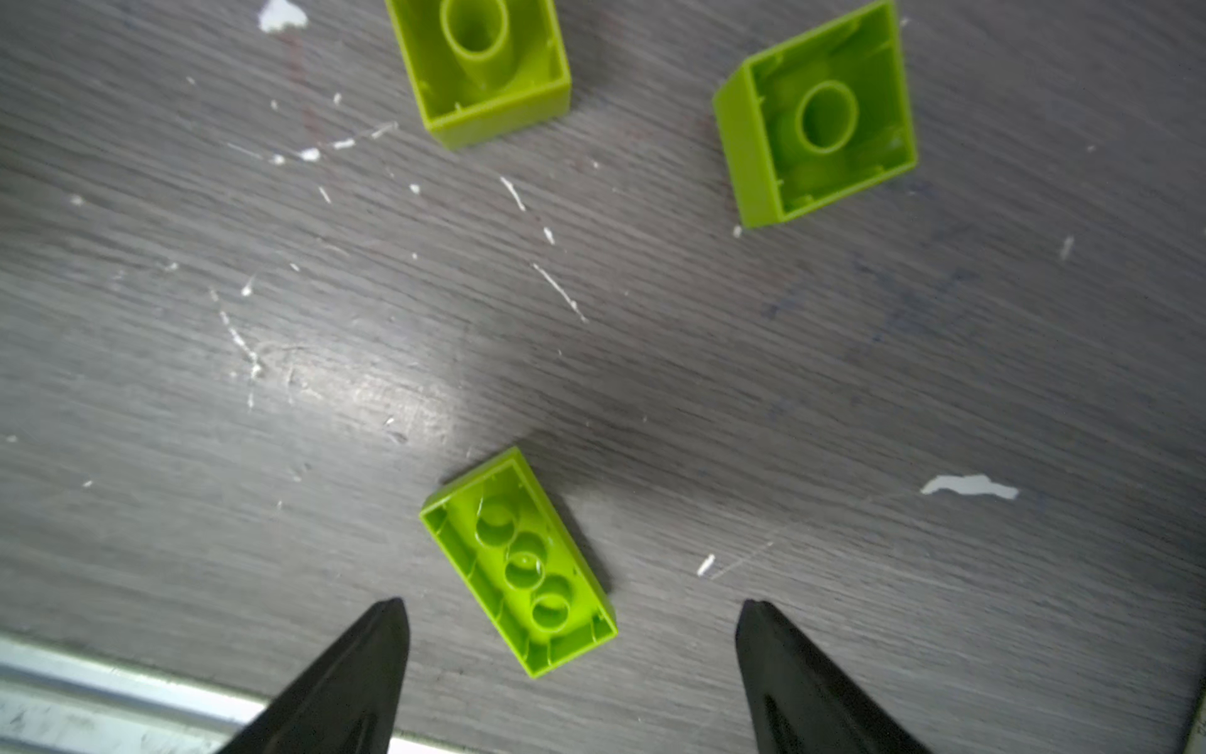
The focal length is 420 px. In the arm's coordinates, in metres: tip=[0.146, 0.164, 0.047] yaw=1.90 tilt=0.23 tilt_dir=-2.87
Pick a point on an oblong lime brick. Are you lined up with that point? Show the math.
Oblong lime brick: at (519, 566)
Spot straight below the gripper: (583, 517)
Offset right in the image ~ -0.020 m
Offset up in the image ~ -0.011 m
Image right, in the arm's axes = (cos(yaw), sin(yaw)) = (cos(1.90), sin(1.90)) = (-0.323, 0.946)
Image up, in the arm's axes = (-sin(yaw), cos(yaw)) = (-0.946, -0.323)
Move = offset right * image right + offset up * image up = -0.020 * (-0.323, 0.946) + (-0.011) * (-0.946, -0.323) = (0.017, -0.015) m
Target = tip + move = (0.146, 0.164) + (0.017, -0.015) = (0.163, 0.149) m
Length of the move = sqrt(0.017**2 + (-0.015)**2) = 0.023 m
Lined up (within 0.02 m)? 0.023 >= 0.02, so no
